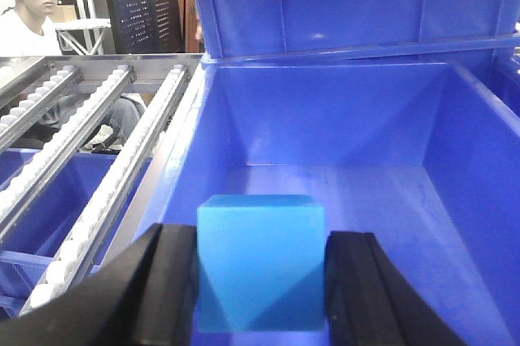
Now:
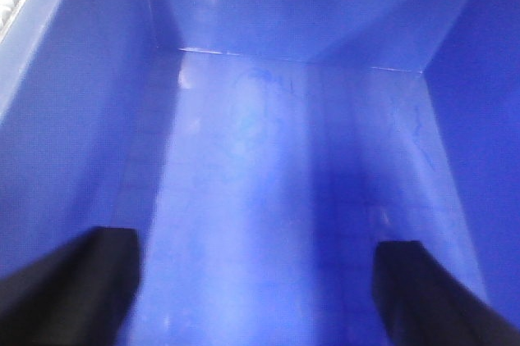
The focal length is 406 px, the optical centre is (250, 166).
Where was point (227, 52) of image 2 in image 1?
[279, 163]
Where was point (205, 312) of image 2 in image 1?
hidden
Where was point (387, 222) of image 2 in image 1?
[407, 258]
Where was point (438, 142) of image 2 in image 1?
[440, 205]
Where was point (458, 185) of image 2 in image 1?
[459, 230]
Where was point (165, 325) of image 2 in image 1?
hidden
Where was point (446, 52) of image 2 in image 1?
[432, 145]
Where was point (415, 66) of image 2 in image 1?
[415, 159]
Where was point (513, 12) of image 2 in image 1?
[460, 110]
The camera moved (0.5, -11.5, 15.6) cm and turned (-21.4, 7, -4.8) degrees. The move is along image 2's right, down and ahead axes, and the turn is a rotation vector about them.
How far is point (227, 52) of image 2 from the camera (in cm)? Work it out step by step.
In image 1: (279, 163)
Lens distortion: small
With the camera's turn undone = (279, 163) rotated by (21.4, -7, 4.8) degrees = (236, 4)
Shift in y = 4 − 52 = -48 px
Pixels from centre = 4 − 166 = -162 px
Depth = (focal length × move down − pixels from centre × move ahead) / shift = (406 × (-11.5) − (-162) × 15.6) / (-48) = (-4669 − (-2527.2)) / (-48) = -2141.8 / (-48) = 44.6 cm
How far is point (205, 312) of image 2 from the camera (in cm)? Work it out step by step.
In image 1: hidden, so can't triangulate
Depth ≈ 29.9 cm
